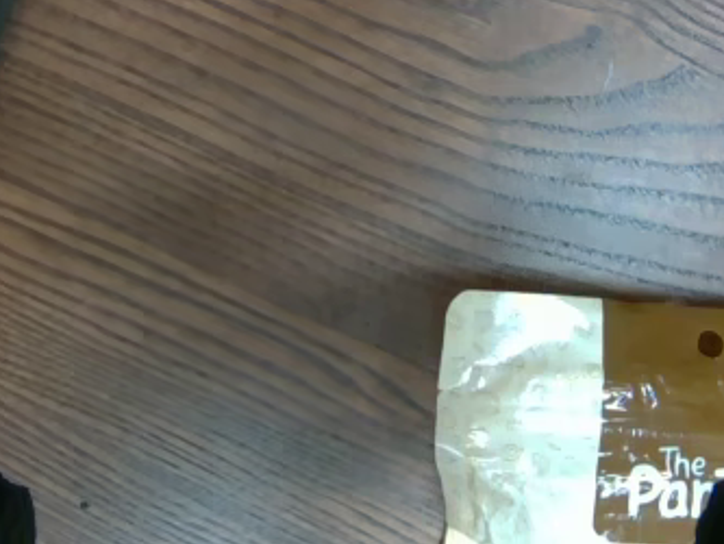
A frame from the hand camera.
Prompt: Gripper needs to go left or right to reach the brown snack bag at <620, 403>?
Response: right

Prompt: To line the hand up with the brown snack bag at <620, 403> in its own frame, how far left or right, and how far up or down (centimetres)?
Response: 7.3 cm right and 4.6 cm down

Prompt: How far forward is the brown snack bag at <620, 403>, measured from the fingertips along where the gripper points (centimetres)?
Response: approximately 8.4 cm

